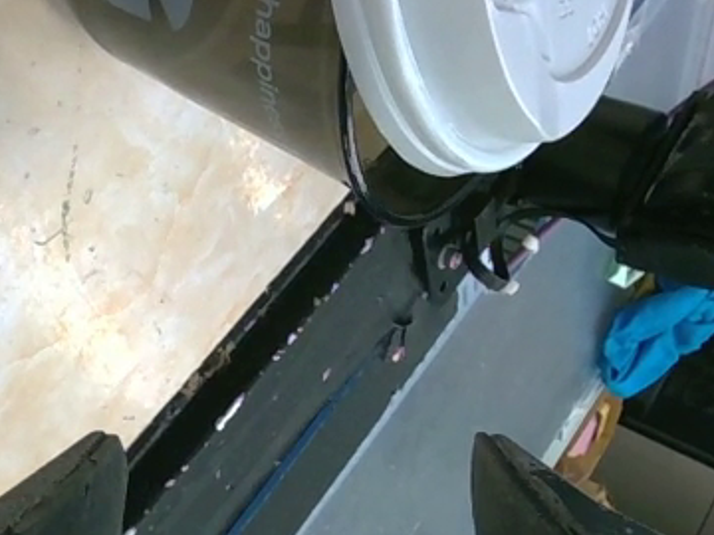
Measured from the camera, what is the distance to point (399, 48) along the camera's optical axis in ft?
0.43

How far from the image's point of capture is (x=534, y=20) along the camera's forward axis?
151 mm

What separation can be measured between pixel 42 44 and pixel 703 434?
4.47 meters

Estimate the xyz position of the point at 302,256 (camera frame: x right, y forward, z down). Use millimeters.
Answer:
(-22, 343, -4)

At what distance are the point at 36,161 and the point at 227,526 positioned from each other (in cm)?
20.7

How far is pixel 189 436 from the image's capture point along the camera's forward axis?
0.32 m

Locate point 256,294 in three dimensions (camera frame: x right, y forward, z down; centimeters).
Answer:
(-3.7, 31.5, 1.0)

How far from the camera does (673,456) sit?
14.006ft

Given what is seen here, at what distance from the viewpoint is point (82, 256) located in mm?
234

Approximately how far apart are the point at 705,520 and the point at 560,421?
3833 mm

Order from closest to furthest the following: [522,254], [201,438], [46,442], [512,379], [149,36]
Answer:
[149,36] → [46,442] → [201,438] → [522,254] → [512,379]

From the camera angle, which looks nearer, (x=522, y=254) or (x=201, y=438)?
(x=201, y=438)

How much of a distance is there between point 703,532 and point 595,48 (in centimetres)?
453.1

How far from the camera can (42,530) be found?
0.314ft

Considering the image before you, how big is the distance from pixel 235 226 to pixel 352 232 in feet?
0.29

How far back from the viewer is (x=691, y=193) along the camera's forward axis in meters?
0.37

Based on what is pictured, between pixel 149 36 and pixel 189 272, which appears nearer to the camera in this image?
pixel 149 36

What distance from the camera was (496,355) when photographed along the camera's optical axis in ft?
1.92

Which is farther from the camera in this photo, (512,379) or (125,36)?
(512,379)

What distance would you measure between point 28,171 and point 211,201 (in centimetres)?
7.4

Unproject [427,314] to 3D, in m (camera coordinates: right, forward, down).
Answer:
(0.035, 0.444, 0.025)

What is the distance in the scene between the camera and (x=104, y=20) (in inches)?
7.22

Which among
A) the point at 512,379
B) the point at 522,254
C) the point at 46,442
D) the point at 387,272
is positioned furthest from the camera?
the point at 512,379
